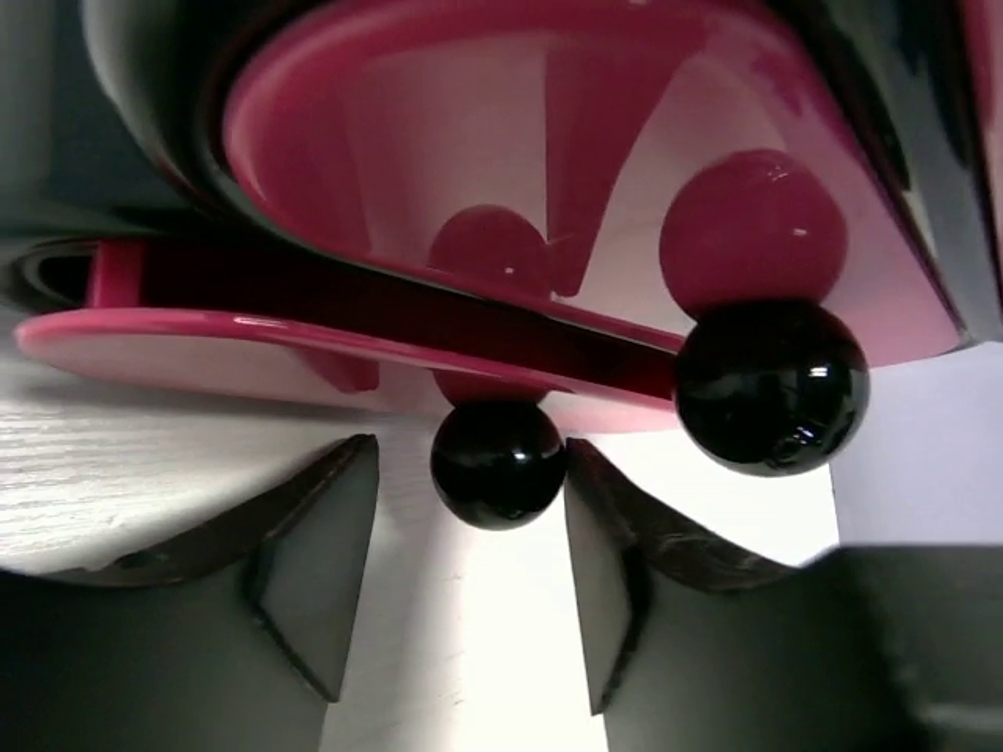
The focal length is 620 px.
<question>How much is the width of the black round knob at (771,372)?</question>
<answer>Roughly 0.029 m.</answer>
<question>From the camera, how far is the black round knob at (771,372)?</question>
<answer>Roughly 0.091 m.</answer>
